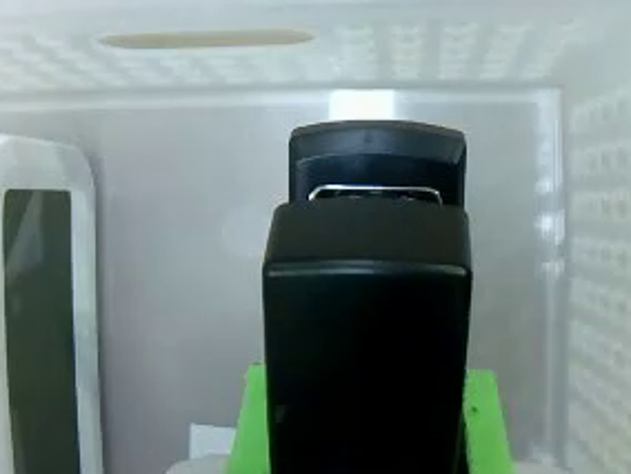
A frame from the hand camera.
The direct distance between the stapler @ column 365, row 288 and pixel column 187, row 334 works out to 14.4 cm.
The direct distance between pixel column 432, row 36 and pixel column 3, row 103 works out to 14.8 cm.
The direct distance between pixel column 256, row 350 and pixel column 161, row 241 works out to 4.5 cm.
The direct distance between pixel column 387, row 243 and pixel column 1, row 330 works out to 11.4 cm.
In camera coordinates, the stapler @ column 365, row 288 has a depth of 11.1 cm.
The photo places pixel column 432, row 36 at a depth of 17.9 cm.
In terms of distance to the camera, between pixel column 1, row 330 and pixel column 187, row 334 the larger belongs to pixel column 187, row 334.
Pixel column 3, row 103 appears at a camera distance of 24.9 cm.
